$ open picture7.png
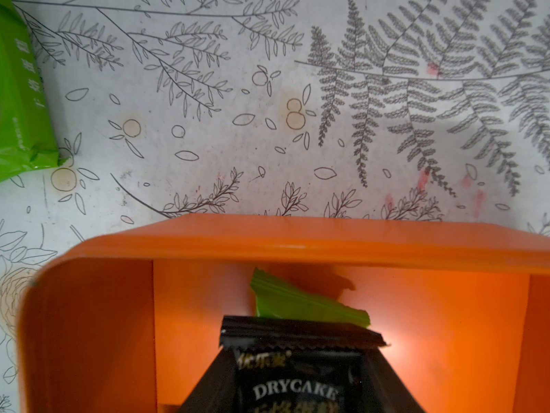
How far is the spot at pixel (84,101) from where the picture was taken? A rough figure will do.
0.12 m.

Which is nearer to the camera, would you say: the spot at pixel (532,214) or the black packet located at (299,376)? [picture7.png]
The black packet located at (299,376).

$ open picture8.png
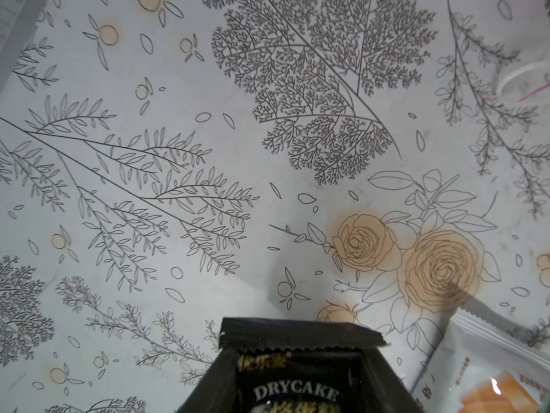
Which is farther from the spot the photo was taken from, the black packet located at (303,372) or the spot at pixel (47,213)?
The spot at pixel (47,213).

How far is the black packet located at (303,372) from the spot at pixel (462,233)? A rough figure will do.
0.10 m.

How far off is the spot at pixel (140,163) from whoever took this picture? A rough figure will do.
0.12 m.

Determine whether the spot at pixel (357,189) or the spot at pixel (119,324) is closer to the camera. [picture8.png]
The spot at pixel (357,189).

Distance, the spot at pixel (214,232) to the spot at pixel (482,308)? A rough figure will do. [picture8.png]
0.14 m.

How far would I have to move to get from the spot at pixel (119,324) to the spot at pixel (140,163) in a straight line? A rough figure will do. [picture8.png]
0.08 m.

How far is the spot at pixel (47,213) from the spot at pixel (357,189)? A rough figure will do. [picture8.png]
0.16 m.

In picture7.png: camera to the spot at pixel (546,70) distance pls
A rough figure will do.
0.10 m.

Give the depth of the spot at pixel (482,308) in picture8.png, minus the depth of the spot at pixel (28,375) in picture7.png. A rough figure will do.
0.04 m.

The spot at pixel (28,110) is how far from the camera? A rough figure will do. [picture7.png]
0.11 m.

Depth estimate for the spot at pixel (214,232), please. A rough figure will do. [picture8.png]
0.12 m.

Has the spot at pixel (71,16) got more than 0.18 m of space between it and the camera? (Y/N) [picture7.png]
N.

